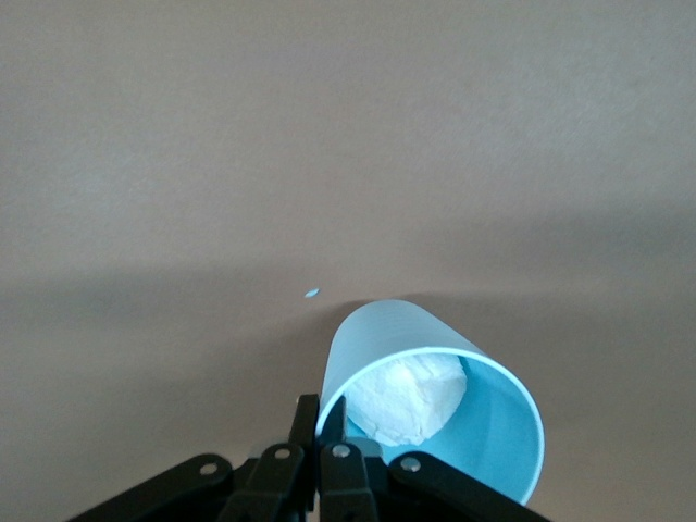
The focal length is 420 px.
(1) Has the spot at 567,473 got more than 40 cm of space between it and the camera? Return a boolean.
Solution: False
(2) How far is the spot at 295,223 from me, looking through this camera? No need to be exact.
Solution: About 22 cm
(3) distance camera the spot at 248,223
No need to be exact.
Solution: About 22 cm
